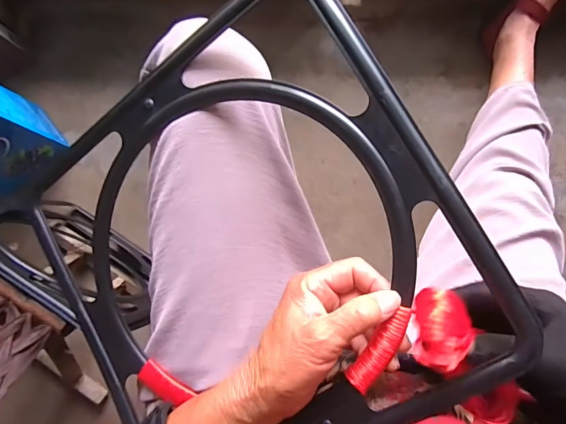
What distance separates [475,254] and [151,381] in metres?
0.274

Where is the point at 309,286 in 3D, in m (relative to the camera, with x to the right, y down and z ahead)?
(0.020, 0.053, 0.273)

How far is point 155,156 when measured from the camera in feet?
1.090

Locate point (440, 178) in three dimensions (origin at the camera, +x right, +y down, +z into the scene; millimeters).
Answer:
(103, -21, 249)

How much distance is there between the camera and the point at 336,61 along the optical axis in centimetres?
85.0

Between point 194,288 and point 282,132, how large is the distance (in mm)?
156

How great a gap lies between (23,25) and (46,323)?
26.13 inches

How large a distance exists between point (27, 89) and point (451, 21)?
0.904 metres

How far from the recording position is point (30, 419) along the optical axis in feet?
2.733

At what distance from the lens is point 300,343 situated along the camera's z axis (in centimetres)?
24.2

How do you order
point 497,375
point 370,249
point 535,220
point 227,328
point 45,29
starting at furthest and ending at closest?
point 45,29, point 370,249, point 535,220, point 227,328, point 497,375

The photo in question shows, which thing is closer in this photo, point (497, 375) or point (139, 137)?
point (497, 375)

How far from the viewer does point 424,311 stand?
0.243m

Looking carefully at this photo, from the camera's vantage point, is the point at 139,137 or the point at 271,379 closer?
the point at 271,379

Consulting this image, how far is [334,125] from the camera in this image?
278 mm

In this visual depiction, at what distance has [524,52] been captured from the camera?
67.2 cm

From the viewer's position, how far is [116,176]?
34.5cm

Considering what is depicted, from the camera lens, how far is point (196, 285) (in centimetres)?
31.2

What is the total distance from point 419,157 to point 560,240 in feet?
1.158

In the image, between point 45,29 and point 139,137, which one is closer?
point 139,137

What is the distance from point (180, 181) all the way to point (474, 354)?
0.823ft

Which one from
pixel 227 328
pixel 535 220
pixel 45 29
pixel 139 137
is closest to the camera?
pixel 227 328

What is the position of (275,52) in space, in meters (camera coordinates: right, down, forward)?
(-0.012, -0.344, 0.888)
